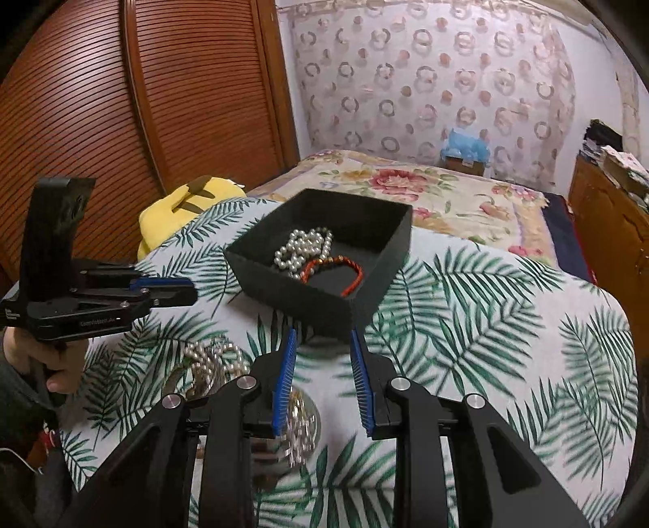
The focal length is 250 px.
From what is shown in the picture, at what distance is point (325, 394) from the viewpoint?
162 millimetres

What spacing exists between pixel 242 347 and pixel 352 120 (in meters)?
2.136

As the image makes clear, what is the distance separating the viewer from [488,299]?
19.5cm

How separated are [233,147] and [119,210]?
59.0 cm

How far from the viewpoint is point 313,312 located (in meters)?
0.182

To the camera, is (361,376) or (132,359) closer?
(361,376)

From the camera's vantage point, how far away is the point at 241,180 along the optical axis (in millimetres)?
1103

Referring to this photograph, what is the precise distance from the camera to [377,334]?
192mm

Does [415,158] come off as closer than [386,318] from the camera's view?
No

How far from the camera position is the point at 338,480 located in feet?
0.379

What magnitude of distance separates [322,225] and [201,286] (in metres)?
0.160

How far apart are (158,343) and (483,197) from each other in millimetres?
1193

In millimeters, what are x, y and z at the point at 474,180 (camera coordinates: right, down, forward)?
(756, -470, 1024)

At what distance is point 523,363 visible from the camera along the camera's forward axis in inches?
5.61

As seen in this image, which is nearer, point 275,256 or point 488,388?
point 488,388

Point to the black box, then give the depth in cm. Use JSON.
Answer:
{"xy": [292, 299], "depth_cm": 18.8}

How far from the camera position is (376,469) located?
0.118m

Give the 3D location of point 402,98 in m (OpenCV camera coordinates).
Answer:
(0.611, -1.355, 1.509)
